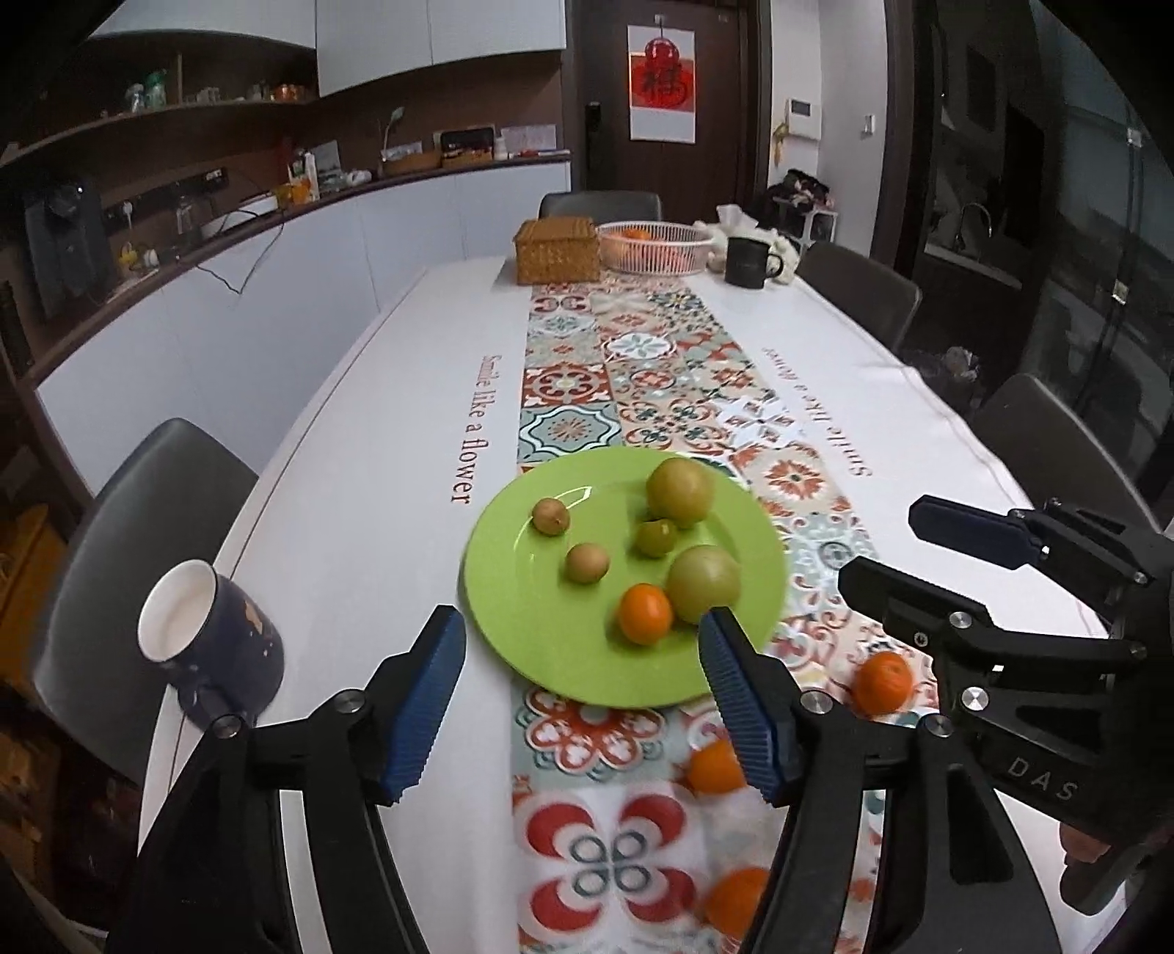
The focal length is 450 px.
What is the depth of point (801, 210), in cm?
151.6
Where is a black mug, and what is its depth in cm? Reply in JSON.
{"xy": [749, 261], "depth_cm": 73.1}
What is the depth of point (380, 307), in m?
1.716
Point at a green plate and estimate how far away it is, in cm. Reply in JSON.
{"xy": [513, 587], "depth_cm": 28.9}
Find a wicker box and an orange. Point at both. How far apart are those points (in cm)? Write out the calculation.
Wicker box: at (557, 251), depth ≈ 73.4 cm
Orange: at (644, 613), depth ≈ 24.9 cm
Difference across the image ≈ 52.2 cm
Depth difference = 73.4 − 24.9 = 48.5 cm
Distance = √(difference across the image² + depth difference²) = √(52.2² + 48.5²) = 71.3 cm
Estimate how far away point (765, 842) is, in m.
0.172
